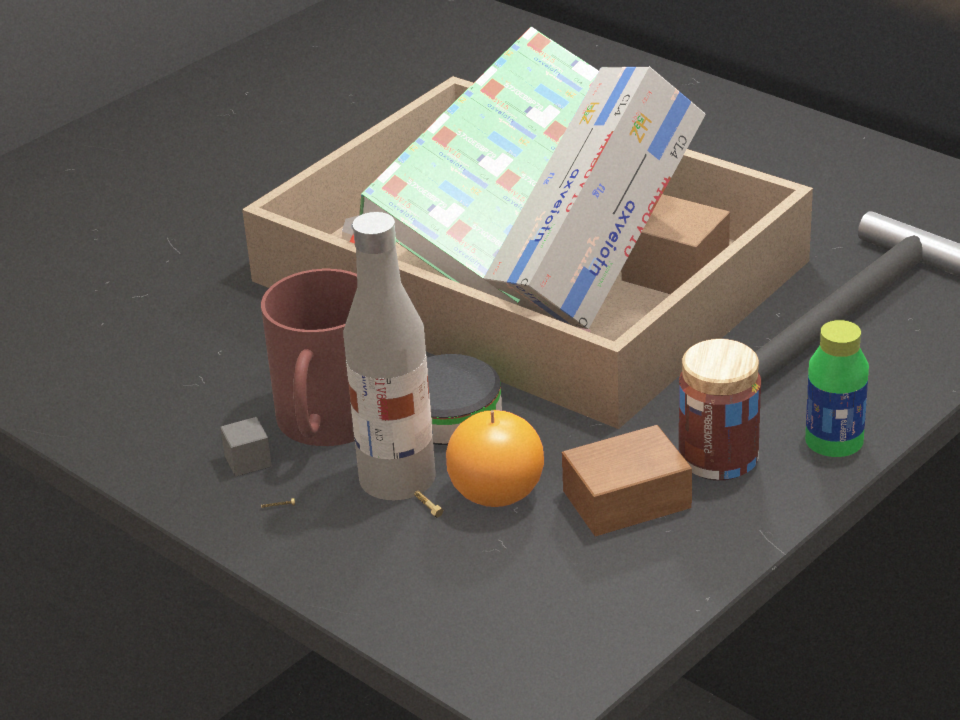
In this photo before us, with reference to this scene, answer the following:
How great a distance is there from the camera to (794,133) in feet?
6.618

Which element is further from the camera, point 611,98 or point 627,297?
point 627,297

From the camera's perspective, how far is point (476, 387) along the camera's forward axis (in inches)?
64.25

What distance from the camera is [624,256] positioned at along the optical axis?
5.471 ft

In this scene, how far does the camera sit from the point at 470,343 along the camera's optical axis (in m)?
1.697

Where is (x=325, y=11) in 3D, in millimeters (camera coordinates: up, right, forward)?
(392, -174, 2303)

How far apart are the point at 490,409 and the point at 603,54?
26.57 inches

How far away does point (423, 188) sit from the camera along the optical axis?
173.0 centimetres

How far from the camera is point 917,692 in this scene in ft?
7.812

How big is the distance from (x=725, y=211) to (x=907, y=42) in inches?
12.45

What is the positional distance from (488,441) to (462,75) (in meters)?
0.729

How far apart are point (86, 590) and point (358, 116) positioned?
683 millimetres

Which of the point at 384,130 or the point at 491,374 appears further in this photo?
the point at 384,130

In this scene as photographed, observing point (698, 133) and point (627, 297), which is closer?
point (627, 297)

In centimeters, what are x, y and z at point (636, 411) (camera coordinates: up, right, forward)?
(-4.2, 12.6, 165.0)

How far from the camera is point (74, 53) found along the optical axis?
82.14 inches

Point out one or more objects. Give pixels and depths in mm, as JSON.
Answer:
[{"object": "box", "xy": [676, 244], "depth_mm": 1753}, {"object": "mug", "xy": [310, 354], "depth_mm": 1579}]

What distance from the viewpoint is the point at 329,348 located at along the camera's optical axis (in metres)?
1.583
